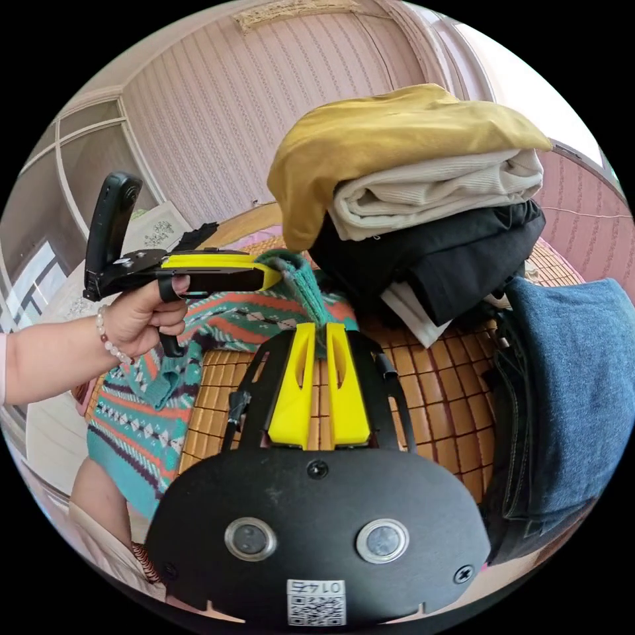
Operator: What's the depth of the surface at (432, 449) in this frame? Reply in plain English.
Robot: About 6.8 inches from the camera.
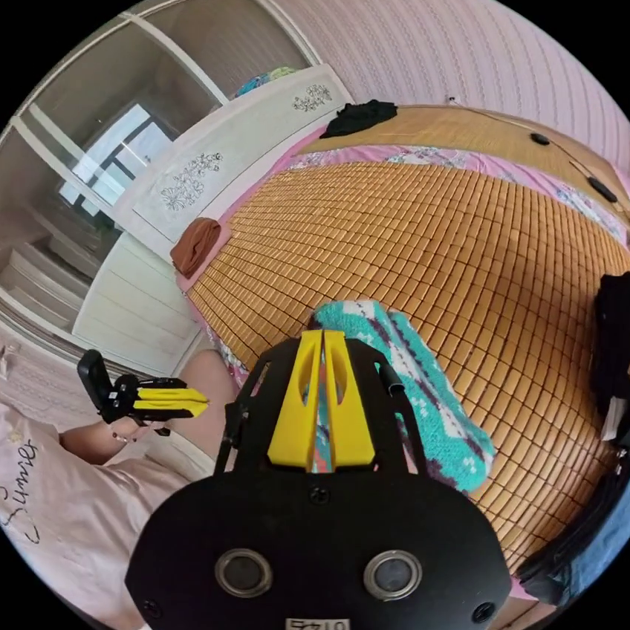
Operator: What's the depth of the surface at (214, 489) in this frame? Reply in plain English.
Robot: About 1.6 inches from the camera.
